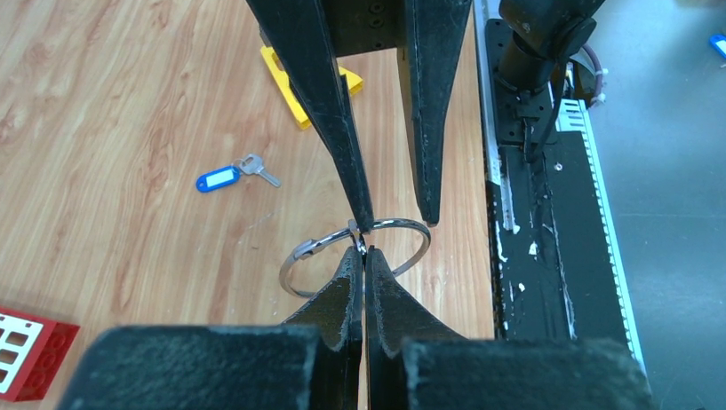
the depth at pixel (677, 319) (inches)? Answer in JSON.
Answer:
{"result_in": 14.5}
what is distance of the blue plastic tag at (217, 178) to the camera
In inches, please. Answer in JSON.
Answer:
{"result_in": 16.4}
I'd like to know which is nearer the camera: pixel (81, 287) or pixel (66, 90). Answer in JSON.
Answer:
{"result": "pixel (81, 287)"}
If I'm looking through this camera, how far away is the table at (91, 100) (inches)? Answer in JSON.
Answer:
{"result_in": 18.3}
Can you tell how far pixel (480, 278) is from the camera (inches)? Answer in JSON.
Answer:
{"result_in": 15.1}
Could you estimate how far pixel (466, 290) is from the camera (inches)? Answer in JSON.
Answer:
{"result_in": 14.9}
